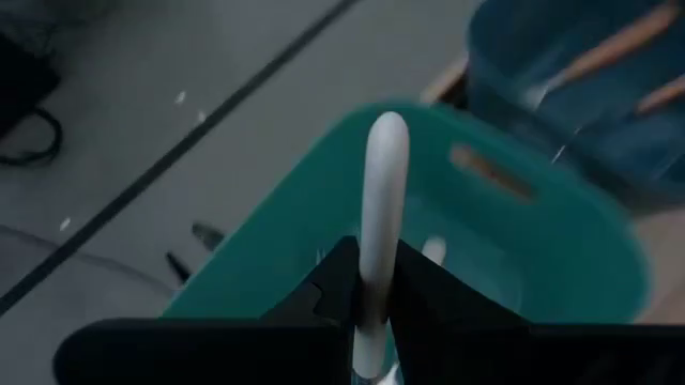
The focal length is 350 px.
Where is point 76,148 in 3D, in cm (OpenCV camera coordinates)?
(-121.5, -21.8, 155.3)

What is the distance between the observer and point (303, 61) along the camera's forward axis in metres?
1.512

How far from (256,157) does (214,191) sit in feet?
0.682

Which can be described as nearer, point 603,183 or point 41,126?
point 603,183

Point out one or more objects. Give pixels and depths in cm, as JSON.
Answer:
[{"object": "white fork", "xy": [377, 214], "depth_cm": 7.6}]

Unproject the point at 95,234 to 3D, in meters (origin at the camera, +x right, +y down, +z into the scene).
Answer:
(-0.991, 0.153, 1.366)

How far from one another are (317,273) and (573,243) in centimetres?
18.6

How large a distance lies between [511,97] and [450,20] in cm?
144.5

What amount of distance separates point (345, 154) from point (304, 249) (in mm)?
82

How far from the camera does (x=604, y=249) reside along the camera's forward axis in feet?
0.587

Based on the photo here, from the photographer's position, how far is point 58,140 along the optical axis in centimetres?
156.4

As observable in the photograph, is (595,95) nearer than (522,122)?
No

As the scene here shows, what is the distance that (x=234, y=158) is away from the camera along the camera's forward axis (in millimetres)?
1384

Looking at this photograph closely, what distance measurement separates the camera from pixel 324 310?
0.062 metres

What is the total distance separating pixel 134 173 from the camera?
144.5 cm

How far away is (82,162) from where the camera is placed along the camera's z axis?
151.5 centimetres

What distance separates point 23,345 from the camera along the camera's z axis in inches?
48.69

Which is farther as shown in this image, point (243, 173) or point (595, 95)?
point (243, 173)
